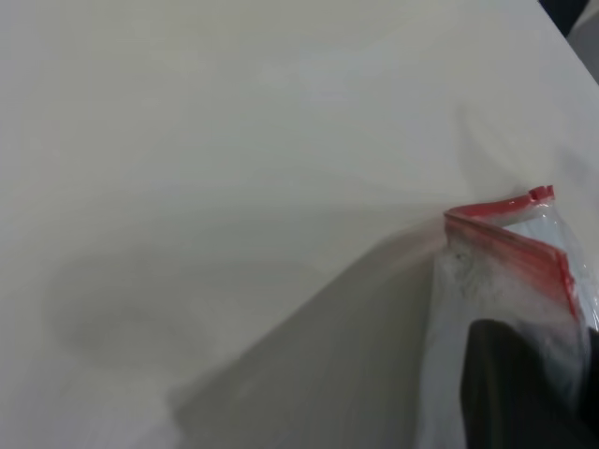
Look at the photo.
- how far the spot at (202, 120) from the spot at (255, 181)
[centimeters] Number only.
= 3.2
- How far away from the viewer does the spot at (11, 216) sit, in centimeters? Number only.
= 16.8
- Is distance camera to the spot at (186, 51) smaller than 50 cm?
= Yes
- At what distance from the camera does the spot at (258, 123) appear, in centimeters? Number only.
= 24.7
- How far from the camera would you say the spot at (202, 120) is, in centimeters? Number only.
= 22.8
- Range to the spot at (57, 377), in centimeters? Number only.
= 15.3
